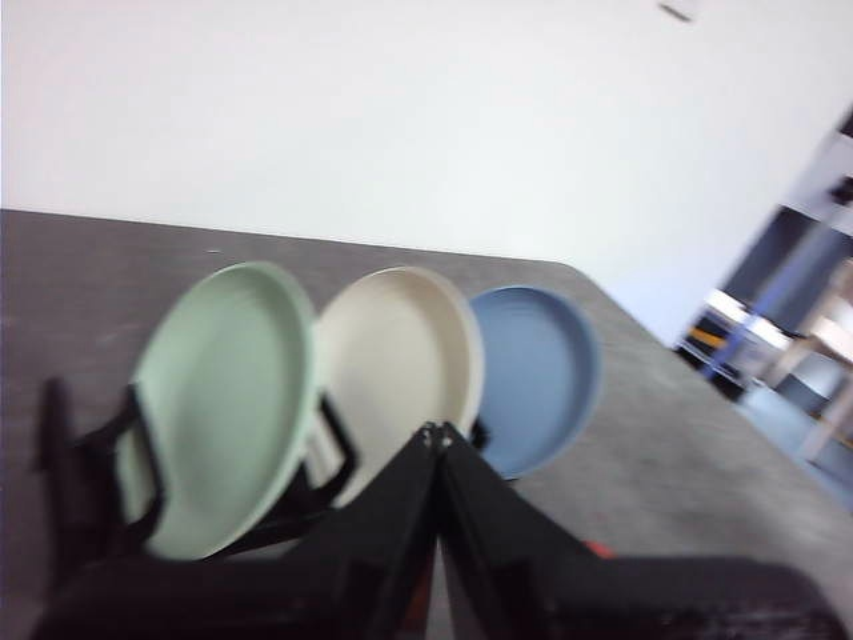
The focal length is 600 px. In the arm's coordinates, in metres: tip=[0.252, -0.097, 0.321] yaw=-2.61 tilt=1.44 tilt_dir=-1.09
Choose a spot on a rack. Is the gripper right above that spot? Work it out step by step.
Rack: pixel (95, 479)
Where the gripper would land: below the picture
Gap right in the picture ≈ -0.142 m
Gap up in the picture ≈ 0.215 m
Picture right, in the arm's axes = (cos(yaw), sin(yaw)) = (cos(-2.61), sin(-2.61)) = (-0.862, -0.507)
Picture up, in the arm's axes = (-sin(yaw), cos(yaw)) = (0.507, -0.862)
Move = gap right * picture right + gap up * picture up = -0.142 * (-0.862, -0.507) + 0.215 * (0.507, -0.862) = (0.231, -0.113) m
New position = tip + move = (0.252, -0.097) + (0.231, -0.113) = (0.483, -0.210) m
Length of the move = sqrt(0.231^2 + (-0.113)^2) = 0.257 m
Lined up (within 0.02 m)? 0.257 >= 0.02, so no
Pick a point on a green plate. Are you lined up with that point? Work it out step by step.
Green plate: pixel (220, 399)
Where the gripper would land: below the picture
Gap right in the picture ≈ -0.082 m
Gap up in the picture ≈ 0.253 m
Picture right, in the arm's axes = (cos(yaw), sin(yaw)) = (cos(-2.61), sin(-2.61)) = (-0.862, -0.507)
Picture up, in the arm's axes = (-sin(yaw), cos(yaw)) = (0.507, -0.862)
Move = gap right * picture right + gap up * picture up = -0.082 * (-0.862, -0.507) + 0.253 * (0.507, -0.862) = (0.199, -0.177) m
New position = tip + move = (0.252, -0.097) + (0.199, -0.177) = (0.451, -0.274) m
Length of the move = sqrt(0.199^2 + (-0.177)^2) = 0.266 m
Lined up (within 0.02 m)? 0.266 >= 0.02, so no
